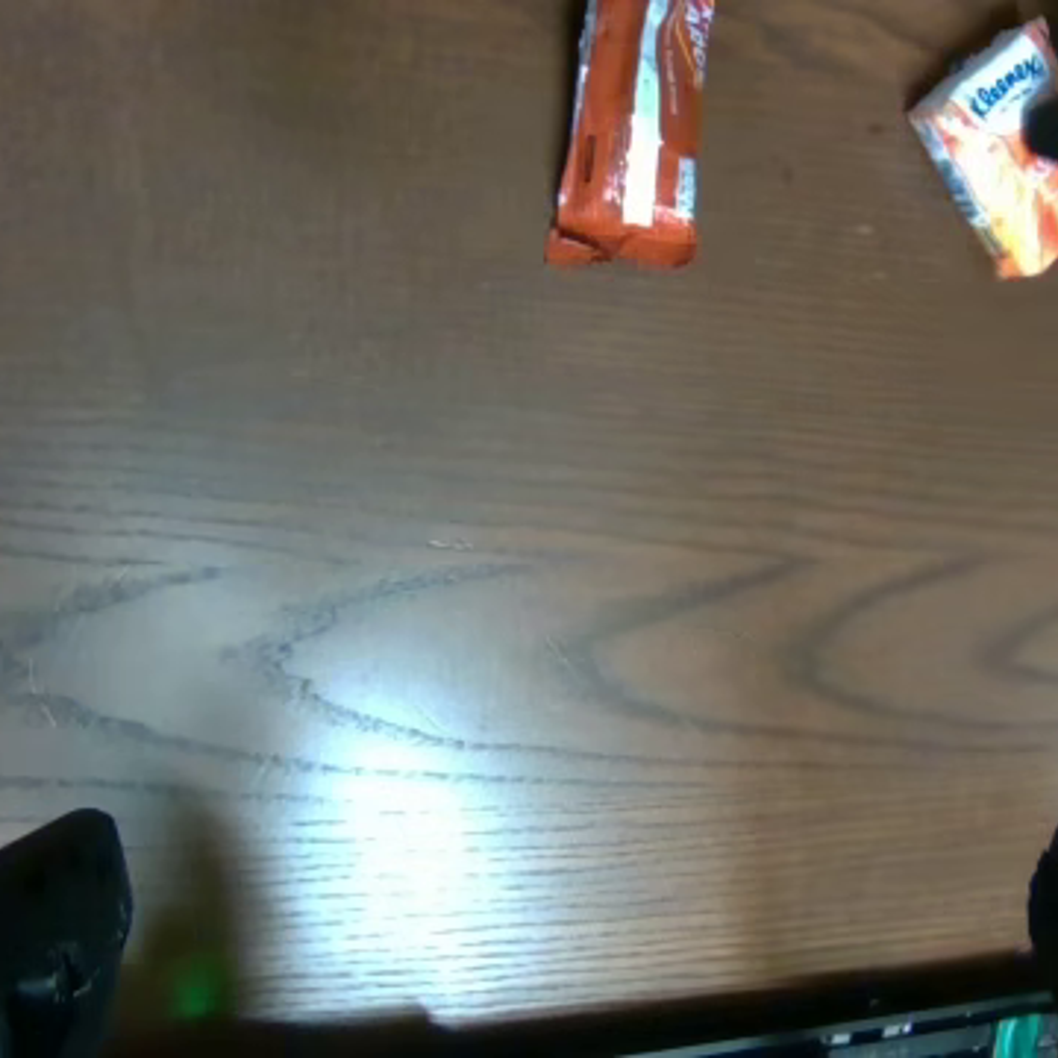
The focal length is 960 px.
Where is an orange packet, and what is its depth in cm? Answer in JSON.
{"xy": [630, 180], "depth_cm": 30.7}
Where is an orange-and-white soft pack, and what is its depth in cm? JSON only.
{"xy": [1033, 201], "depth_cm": 34.8}
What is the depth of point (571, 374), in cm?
34.5
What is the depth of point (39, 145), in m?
0.29
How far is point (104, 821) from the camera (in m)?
0.09
